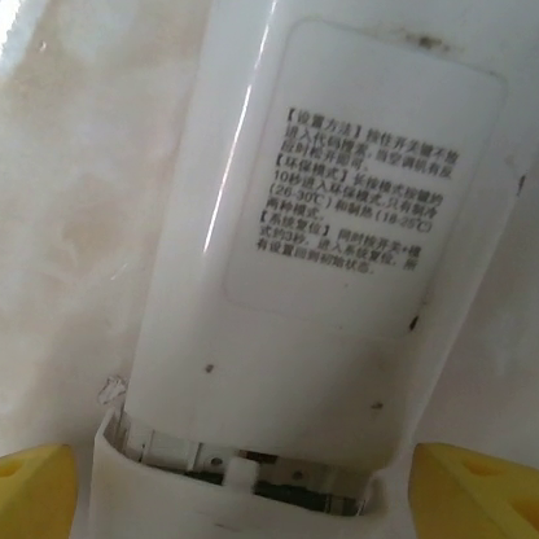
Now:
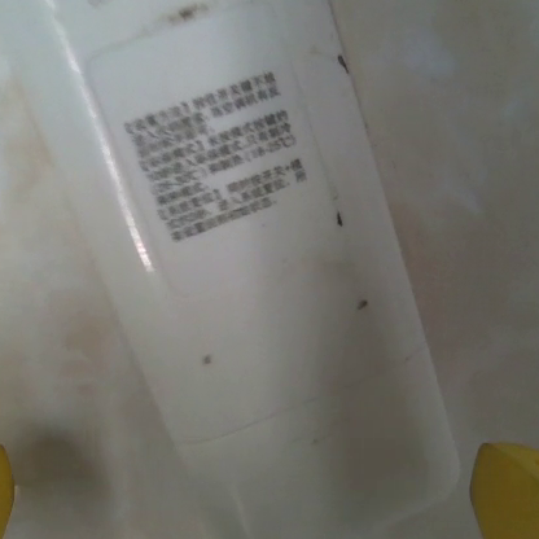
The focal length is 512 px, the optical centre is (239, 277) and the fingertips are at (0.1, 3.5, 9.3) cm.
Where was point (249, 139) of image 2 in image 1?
[391, 200]
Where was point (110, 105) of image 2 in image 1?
[288, 78]
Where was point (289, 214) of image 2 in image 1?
[375, 290]
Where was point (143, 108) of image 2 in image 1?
[318, 104]
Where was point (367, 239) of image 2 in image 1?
[420, 354]
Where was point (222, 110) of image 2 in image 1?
[387, 157]
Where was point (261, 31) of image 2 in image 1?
[479, 109]
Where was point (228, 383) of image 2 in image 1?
[210, 401]
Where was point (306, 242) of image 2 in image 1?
[369, 325]
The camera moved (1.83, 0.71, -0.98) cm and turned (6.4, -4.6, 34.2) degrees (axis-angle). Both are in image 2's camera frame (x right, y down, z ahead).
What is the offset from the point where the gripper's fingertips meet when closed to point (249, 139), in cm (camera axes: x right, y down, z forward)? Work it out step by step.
Match in image 1: (391, 200)
Lens distortion: small
With the camera's turn undone = (391, 200) rotated by (-6.4, 4.6, -34.2) degrees = (377, 169)
Disparity in x = 377 - 249 = 128 px
Pixels from centre = 377 - 239 = 138 px
Depth = (focal length × move right - pixels from centre × move ahead) / disparity = (512 × 1.83 - 138 × (-0.98)) / 128 = (936.96 - (-135.24)) / 128 = 1072.2 / 128 = 8.4 cm
Right of the camera = (x - centre x) × depth / focal length = (249 - 239) × 8.4 / 512 = 0.2 cm
Down from the camera = (y - centre y) × depth / focal length = (139 - 277) × 8.4 / 512 = -2.3 cm
From the fingertips = (right, down, depth) - fingertips = (0.2, -2.3, 8.4) - (0.1, 3.5, 9.3) = (0.1, -5.8, -0.9) cm
If I closed now, would that point be between the fingertips? no
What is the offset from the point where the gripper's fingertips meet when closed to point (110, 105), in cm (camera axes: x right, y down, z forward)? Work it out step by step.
Match in image 1: (288, 78)
Lens distortion: small
With the camera's turn undone = (288, 78) rotated by (-6.4, 4.6, -34.2) degrees = (224, 133)
Disparity in x = 224 - 110 = 114 px
Pixels from centre = 224 - 239 = -15 px
Depth = (focal length × move right - pixels from centre × move ahead) / disparity = (512 × 1.83 - (-15) × (-0.98)) / 114 = (936.96 - 14.7) / 114 = 922.26 / 114 = 8.1 cm
Right of the camera = (x - centre x) × depth / focal length = (110 - 239) × 8.1 / 512 = -2.0 cm
Down from the camera = (y - centre y) × depth / focal length = (105 - 277) × 8.1 / 512 = -2.7 cm
From the fingertips = (right, down, depth) - fingertips = (-2.0, -2.7, 8.1) - (0.1, 3.5, 9.3) = (-2.1, -6.2, -1.2) cm
If I closed now, would that point be between the fingertips? no
